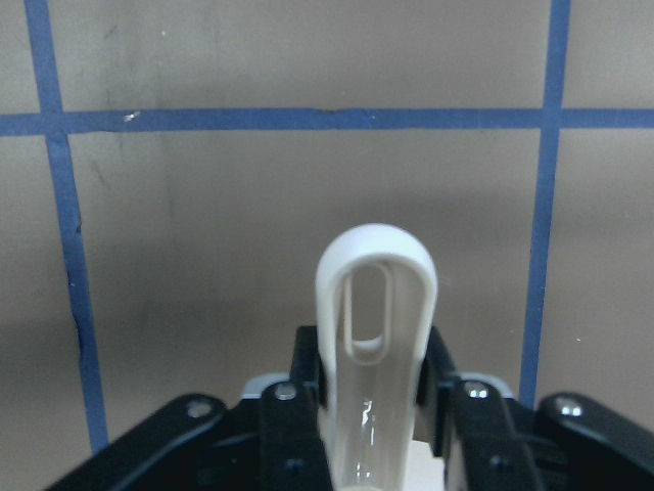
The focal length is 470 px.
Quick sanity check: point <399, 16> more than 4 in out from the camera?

yes

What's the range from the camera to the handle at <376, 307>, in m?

About 0.239 m from the camera.

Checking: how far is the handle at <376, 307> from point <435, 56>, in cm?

Around 12.3 cm, point to point.

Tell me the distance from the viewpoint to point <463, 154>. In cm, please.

Point <463, 154> sits about 22.8 cm away.

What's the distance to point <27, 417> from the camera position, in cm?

About 23.9 cm.

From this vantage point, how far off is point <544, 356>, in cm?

The depth is 25.0 cm.

